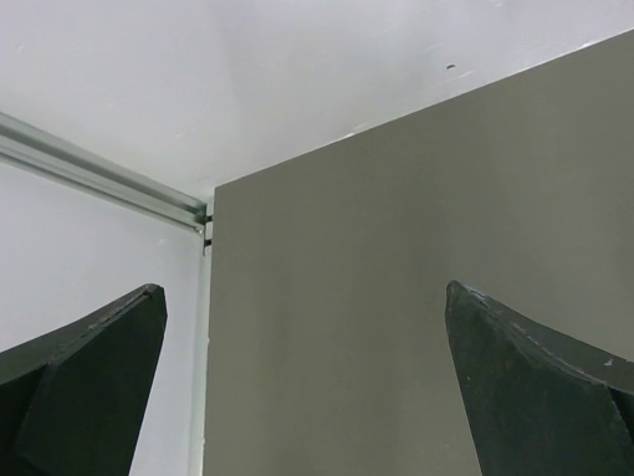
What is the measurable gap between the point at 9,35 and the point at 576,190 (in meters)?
0.41

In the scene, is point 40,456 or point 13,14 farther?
point 13,14

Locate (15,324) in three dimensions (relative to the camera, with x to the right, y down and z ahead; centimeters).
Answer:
(-26.1, 7.5, 40.9)

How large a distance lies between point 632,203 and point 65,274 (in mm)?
468

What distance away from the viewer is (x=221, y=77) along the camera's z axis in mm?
378

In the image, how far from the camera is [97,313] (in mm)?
114

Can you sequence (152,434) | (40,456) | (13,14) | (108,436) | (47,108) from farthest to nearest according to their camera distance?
(152,434)
(47,108)
(13,14)
(108,436)
(40,456)

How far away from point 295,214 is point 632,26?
11.91 inches

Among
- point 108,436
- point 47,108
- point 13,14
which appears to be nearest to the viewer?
point 108,436

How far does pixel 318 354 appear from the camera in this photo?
416mm

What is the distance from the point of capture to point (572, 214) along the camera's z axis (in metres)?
0.33

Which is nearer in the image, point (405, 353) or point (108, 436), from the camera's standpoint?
point (108, 436)

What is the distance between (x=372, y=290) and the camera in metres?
0.41

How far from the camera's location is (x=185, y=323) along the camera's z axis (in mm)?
558

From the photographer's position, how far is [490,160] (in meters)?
0.38

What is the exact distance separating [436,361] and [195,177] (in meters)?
0.32

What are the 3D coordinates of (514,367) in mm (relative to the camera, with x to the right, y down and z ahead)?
(40, 27, 101)

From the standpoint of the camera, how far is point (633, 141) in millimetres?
324

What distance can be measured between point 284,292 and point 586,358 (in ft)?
1.24

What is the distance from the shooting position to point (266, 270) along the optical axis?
47.6 cm

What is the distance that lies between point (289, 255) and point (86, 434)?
1.214 feet

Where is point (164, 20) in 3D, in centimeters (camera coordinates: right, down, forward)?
(-10.3, -14.7, 32.1)

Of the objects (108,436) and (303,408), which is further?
(303,408)
